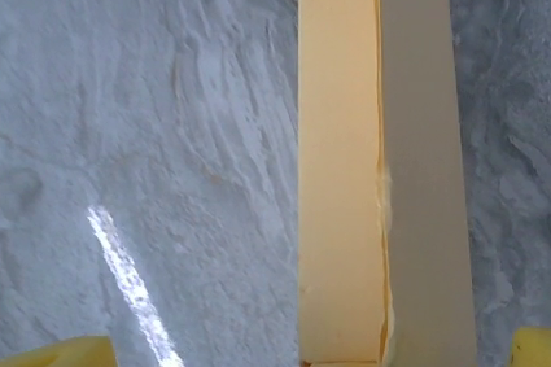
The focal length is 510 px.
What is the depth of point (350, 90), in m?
0.133
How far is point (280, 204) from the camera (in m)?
0.249
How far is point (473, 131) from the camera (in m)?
0.240
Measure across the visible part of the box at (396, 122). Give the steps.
True size ~ 4.4 cm
Edges: (300, 122), (458, 122)
Size in pixels = 458 - 300 = 158 px
